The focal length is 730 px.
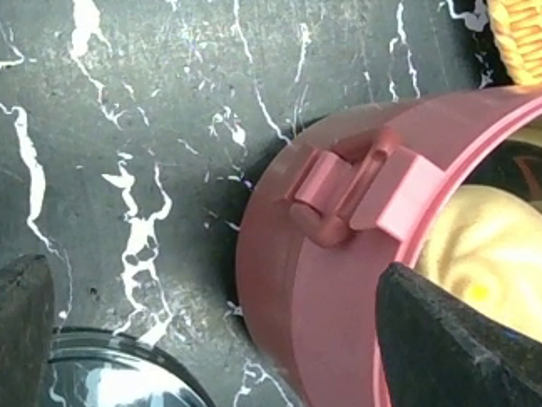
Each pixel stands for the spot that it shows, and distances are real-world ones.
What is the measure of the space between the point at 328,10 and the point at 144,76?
0.09m

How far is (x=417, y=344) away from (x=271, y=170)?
18.5cm

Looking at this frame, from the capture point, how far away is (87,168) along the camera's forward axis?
0.31m

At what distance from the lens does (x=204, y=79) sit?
1.064ft

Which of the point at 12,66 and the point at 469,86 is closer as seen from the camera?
the point at 12,66

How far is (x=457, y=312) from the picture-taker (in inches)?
4.53

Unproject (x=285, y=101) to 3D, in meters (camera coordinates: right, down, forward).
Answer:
(0.006, -0.047, 0.336)

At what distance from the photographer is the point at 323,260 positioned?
20.7 centimetres

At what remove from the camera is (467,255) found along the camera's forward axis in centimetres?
20.6

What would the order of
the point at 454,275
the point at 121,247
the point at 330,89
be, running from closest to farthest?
the point at 454,275 < the point at 121,247 < the point at 330,89

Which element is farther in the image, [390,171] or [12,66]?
[12,66]

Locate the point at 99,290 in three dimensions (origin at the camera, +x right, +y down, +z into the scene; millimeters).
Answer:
(-77, 39, 319)

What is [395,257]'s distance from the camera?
0.18m

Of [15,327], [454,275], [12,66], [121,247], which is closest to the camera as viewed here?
[15,327]

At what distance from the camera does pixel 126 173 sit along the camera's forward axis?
0.32 m

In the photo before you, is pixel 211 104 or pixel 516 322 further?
pixel 211 104

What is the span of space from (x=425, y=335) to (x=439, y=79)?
0.856ft

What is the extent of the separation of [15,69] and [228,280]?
13.3cm

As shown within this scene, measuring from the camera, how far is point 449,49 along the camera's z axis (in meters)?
0.36

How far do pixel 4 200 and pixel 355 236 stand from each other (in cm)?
17.5

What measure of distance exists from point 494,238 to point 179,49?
17.1 centimetres

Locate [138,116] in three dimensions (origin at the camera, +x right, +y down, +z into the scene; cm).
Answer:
(-5.9, -3.9, 31.7)

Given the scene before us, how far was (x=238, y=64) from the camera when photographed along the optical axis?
1.077 feet
